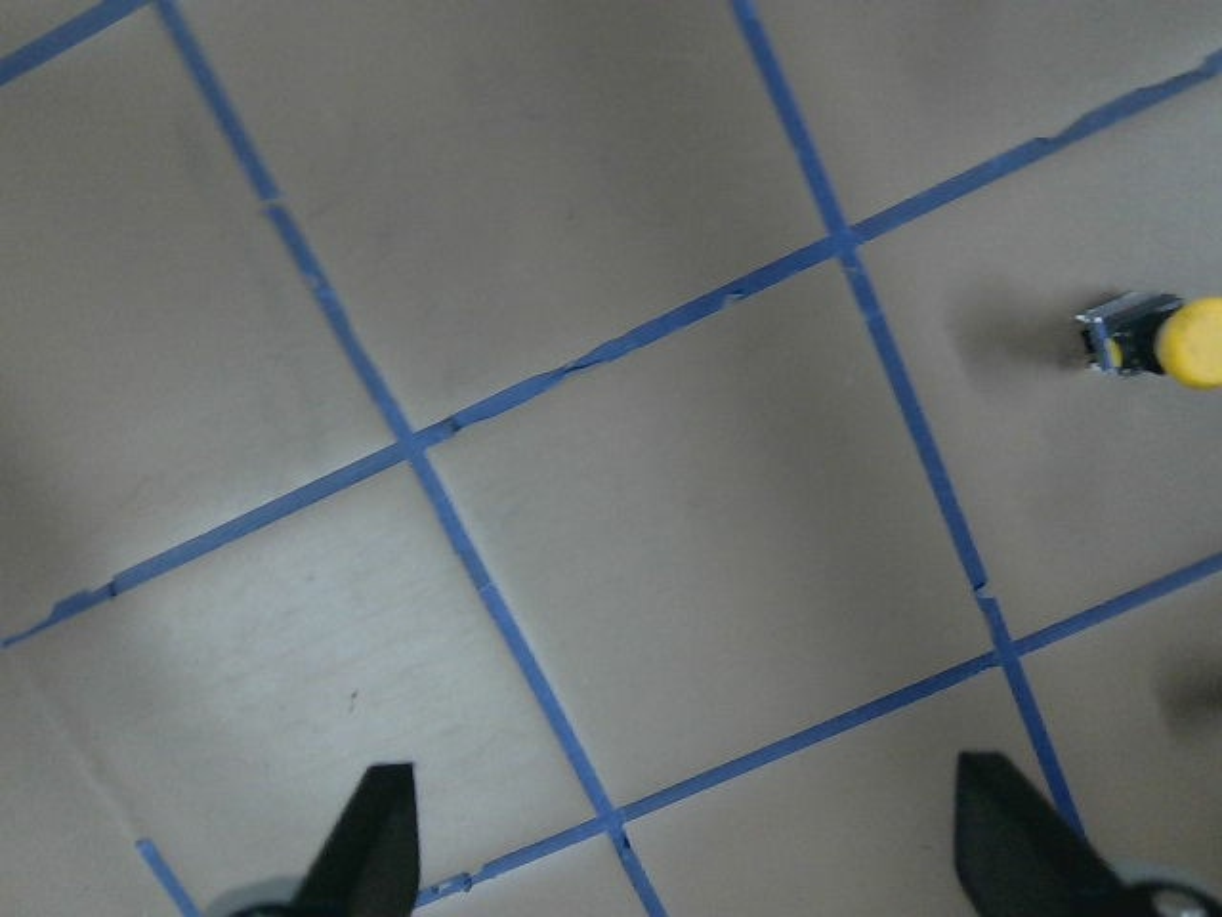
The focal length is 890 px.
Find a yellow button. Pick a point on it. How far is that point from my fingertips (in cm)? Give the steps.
Where the fingertips would meet: at (680, 778), depth ≈ 16.0 cm
Yellow button: at (1190, 335), depth ≈ 37.4 cm
Ahead = object depth - fingertip depth = 37.4 - 16.0 = 21.4 cm
Right of the fingertips ≈ 23.2 cm
Down from the fingertips ≈ -11.0 cm
Distance = √(ahead² + right² + down²) = √(21.4² + 23.2² + (-11.0)²) = 33.4 cm
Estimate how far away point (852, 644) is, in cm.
48.3
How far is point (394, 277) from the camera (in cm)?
43.4
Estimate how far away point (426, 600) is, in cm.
47.3
